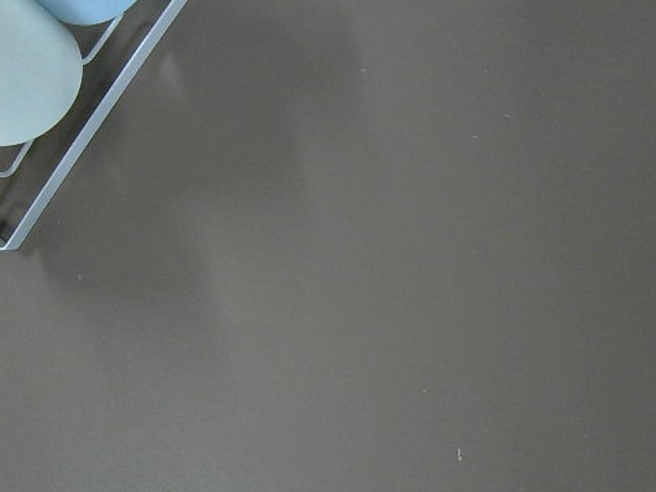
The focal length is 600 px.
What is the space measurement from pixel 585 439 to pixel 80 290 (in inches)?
12.88

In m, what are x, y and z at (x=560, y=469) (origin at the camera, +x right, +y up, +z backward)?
(0.140, -0.135, -0.365)

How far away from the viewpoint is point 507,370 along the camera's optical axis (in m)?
0.366

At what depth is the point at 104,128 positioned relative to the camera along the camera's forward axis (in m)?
0.383

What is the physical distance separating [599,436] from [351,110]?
0.247 meters

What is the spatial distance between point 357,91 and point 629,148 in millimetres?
164

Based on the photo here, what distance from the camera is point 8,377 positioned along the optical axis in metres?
0.393

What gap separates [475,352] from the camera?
1.206 ft

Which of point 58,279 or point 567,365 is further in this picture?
point 58,279

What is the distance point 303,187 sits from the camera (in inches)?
14.70

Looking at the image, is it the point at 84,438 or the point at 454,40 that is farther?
the point at 84,438

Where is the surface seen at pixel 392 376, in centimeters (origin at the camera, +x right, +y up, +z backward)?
(4.0, -8.0, -37.2)

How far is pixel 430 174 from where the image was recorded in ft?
1.203

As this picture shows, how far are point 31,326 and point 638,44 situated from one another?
414 mm

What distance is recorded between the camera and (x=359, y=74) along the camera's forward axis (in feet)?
1.209

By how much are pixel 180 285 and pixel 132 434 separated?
102 millimetres

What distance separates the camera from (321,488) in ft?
1.239

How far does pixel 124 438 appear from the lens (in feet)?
1.271

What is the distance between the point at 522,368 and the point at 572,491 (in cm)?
8.0

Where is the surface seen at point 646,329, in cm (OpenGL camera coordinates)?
(18.8, -4.9, -35.9)
